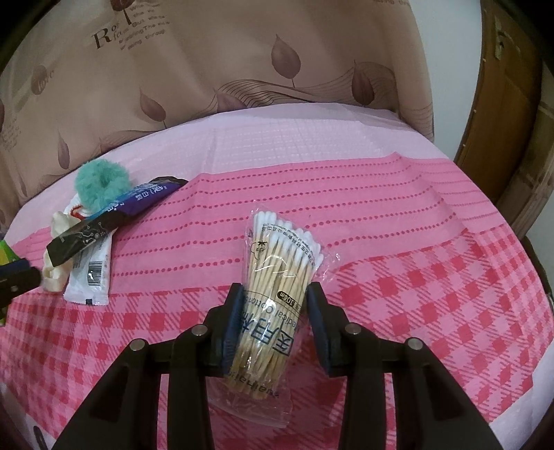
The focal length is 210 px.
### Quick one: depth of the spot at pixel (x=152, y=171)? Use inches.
~9 inches

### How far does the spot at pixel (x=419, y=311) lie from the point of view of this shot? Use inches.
~4 inches

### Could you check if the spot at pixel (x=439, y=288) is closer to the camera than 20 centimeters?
Yep

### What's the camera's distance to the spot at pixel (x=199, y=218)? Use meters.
~0.17 meters

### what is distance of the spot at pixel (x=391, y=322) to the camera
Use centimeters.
~11 centimeters

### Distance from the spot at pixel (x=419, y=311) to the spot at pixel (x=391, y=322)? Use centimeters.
~2 centimeters

